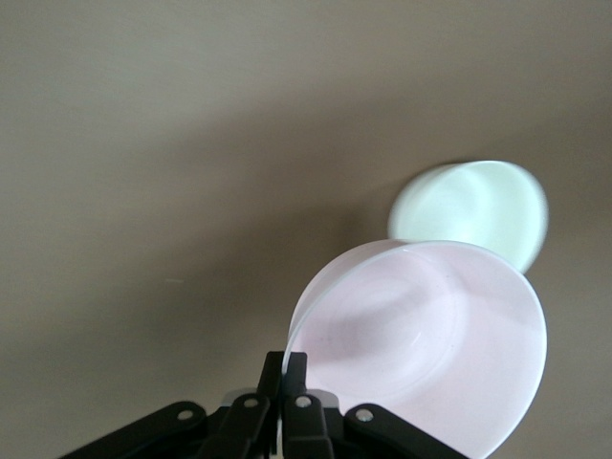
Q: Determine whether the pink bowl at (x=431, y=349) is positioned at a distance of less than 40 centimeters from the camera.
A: Yes
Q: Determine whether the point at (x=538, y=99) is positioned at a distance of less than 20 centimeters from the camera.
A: No
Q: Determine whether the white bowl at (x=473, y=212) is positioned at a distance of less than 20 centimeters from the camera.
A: No
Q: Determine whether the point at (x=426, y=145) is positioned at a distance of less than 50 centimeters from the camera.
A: Yes
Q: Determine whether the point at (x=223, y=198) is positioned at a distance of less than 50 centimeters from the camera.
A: Yes
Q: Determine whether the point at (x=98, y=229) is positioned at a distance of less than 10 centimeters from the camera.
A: No
